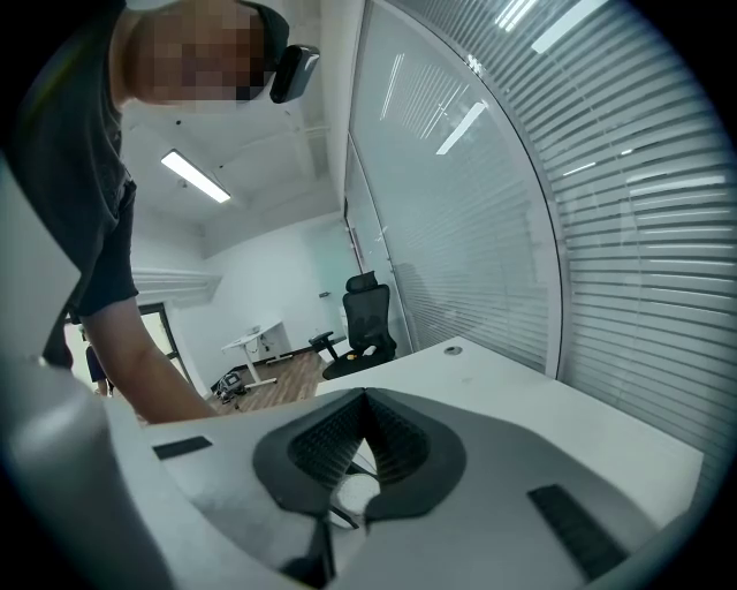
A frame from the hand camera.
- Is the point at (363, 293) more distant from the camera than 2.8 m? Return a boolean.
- false
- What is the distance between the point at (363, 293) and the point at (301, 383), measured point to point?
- That's roughly 1.5 m.
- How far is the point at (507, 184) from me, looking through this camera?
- About 0.3 m.
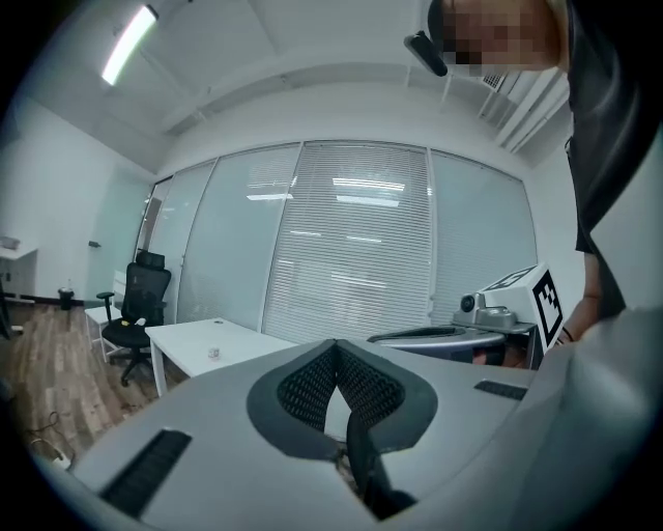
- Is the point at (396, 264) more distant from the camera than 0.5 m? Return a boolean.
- true
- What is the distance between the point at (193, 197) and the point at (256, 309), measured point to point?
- That's roughly 1.5 m.
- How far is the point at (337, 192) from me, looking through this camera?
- About 1.1 m.
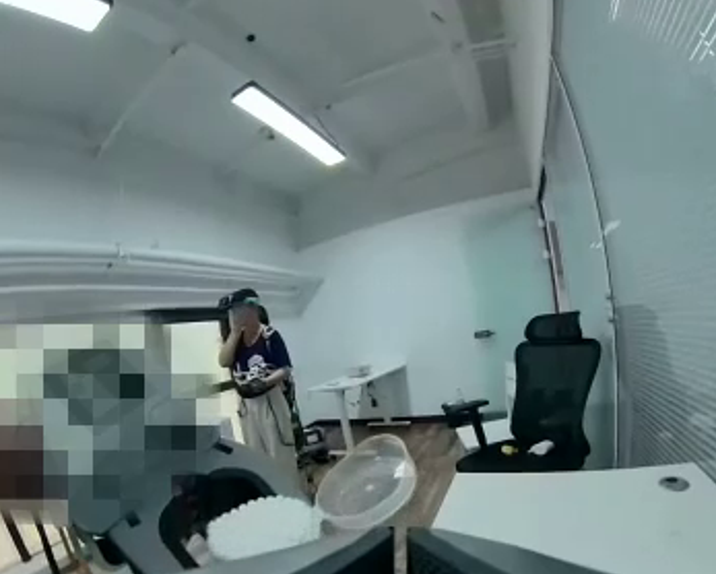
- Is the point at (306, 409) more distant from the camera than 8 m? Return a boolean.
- false
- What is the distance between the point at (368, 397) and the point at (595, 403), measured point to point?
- That's roughly 2.8 m.
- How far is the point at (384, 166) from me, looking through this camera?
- About 3.9 m.
